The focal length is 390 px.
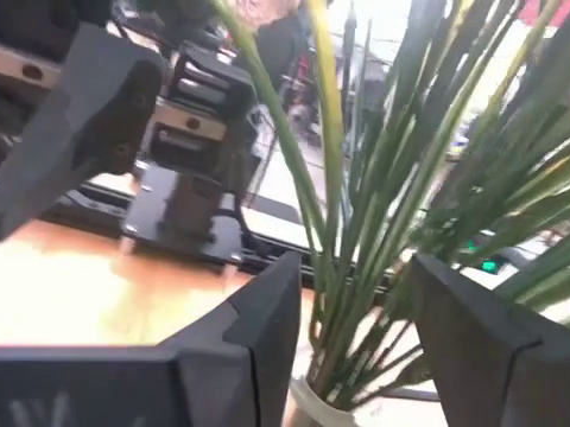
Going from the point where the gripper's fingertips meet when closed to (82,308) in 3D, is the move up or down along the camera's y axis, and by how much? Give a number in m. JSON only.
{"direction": "down", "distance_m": 0.056}

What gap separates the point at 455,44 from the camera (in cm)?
9.2

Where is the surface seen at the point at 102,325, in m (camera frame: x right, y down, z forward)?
(-0.137, 0.085, 0.303)

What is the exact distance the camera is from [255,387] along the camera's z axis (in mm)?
69

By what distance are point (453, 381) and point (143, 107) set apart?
5.25 inches

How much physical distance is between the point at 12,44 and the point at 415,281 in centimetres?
15.9

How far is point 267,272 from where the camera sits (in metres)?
0.093

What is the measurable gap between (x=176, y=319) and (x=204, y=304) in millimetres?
40

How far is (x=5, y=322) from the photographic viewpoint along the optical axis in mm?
273

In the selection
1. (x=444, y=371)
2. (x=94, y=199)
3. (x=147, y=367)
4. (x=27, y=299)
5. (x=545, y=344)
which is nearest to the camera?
(x=147, y=367)

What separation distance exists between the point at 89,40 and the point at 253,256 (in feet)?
1.148

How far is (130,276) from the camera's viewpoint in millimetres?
369

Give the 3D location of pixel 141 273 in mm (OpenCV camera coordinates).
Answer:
(-136, 57, 380)

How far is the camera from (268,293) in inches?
3.17

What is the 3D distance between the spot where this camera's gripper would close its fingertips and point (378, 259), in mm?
11

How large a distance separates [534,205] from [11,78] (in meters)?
0.179

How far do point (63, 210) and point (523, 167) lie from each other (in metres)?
0.406

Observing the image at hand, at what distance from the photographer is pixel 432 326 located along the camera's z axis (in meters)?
0.087

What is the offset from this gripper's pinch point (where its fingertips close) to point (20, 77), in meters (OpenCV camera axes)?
(-0.114, -0.067, 0.038)

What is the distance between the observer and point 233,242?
1.502ft

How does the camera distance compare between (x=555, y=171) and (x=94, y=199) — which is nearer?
(x=555, y=171)

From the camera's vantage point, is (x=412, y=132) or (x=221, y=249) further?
(x=221, y=249)

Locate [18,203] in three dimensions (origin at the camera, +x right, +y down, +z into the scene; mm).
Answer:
(-67, -3, 102)

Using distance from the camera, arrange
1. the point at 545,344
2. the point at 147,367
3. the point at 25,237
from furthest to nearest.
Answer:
the point at 25,237
the point at 545,344
the point at 147,367

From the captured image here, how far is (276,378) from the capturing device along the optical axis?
8.1 cm

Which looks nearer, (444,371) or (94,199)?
(444,371)

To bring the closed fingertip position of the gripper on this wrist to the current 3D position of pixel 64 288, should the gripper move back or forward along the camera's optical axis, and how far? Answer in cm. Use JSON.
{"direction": "forward", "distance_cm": 21.4}
